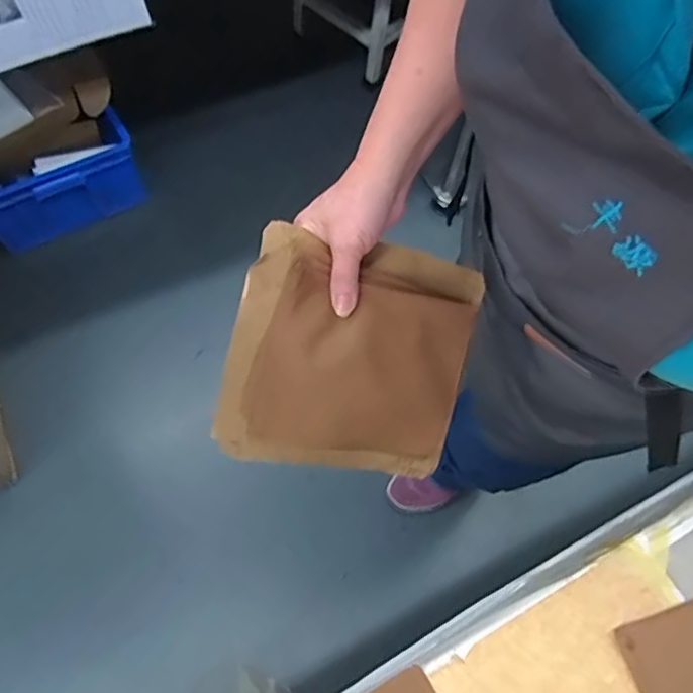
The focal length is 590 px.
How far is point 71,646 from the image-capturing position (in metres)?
1.105

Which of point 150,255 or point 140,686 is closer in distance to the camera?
point 140,686

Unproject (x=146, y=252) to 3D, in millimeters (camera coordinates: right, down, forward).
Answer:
(-494, -234, 1462)

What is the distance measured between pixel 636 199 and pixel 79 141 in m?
1.355

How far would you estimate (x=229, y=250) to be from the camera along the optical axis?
5.033ft

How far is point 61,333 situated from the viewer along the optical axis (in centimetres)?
131.0

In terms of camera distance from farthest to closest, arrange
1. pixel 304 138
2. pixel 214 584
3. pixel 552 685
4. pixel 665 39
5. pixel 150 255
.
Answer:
pixel 304 138
pixel 150 255
pixel 214 584
pixel 552 685
pixel 665 39

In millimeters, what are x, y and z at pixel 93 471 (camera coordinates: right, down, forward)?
(-540, 266, 1260)

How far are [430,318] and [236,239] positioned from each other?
3.592 ft

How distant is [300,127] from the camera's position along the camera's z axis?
1.633 m

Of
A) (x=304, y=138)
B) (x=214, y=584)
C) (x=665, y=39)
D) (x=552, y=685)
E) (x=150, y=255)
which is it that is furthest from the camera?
(x=304, y=138)

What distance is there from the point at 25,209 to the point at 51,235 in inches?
3.68

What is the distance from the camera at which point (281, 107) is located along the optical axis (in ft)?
5.333

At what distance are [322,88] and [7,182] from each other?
0.848m

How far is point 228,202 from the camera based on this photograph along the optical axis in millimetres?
1562

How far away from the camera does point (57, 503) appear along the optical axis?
1.221 m

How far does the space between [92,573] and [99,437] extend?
0.908 ft

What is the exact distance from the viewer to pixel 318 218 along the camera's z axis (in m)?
0.463

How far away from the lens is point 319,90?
1646 millimetres

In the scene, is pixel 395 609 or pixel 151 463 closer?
pixel 395 609

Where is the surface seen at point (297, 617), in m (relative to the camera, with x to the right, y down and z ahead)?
(-0.091, 0.505, 1.099)

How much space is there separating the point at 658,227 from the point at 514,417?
43.4 cm

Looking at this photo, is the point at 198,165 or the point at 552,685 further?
the point at 198,165
